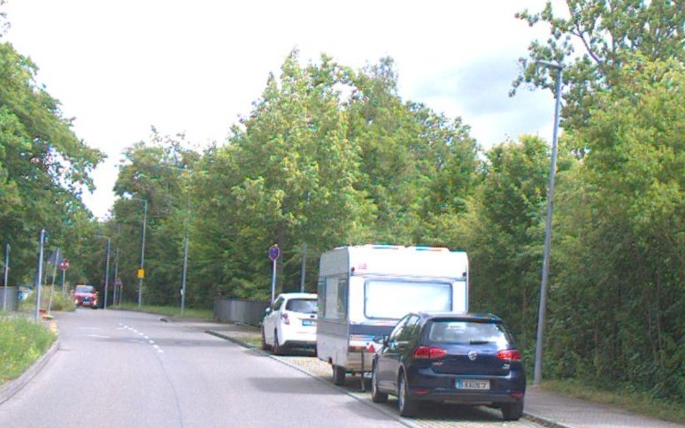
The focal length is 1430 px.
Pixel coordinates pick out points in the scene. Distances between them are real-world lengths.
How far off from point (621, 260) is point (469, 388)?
6371 mm

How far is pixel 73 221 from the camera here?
67272 mm

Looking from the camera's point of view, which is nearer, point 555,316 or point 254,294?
point 555,316

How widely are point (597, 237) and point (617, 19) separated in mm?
38569

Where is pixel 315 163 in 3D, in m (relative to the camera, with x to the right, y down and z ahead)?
(-0.83, -1.48, 44.35)

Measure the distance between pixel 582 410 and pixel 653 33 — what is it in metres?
44.6

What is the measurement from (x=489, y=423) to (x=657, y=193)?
418 cm

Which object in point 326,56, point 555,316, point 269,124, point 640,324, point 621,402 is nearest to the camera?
point 621,402

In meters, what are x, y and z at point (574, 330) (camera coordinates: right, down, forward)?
(4.68, 2.24, 28.69)

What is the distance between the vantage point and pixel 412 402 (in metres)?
19.9

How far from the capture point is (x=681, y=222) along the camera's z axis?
69.3 feet

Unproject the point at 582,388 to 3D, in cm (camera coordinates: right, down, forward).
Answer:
(441, 304, 2596)

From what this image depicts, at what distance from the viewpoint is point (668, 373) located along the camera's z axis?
23376 millimetres

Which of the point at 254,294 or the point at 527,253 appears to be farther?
the point at 254,294

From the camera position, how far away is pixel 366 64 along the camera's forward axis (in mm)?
69525

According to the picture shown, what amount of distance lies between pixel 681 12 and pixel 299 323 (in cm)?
3167

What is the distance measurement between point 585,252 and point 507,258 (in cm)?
427

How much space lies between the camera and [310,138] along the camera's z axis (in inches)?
1766

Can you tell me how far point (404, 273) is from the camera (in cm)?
2508

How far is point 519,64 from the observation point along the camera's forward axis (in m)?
67.4

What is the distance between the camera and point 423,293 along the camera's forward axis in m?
25.2

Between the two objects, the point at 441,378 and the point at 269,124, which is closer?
the point at 441,378

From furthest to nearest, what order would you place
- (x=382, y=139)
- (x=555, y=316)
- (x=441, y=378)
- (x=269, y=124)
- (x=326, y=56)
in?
(x=326, y=56) > (x=382, y=139) > (x=269, y=124) > (x=555, y=316) > (x=441, y=378)
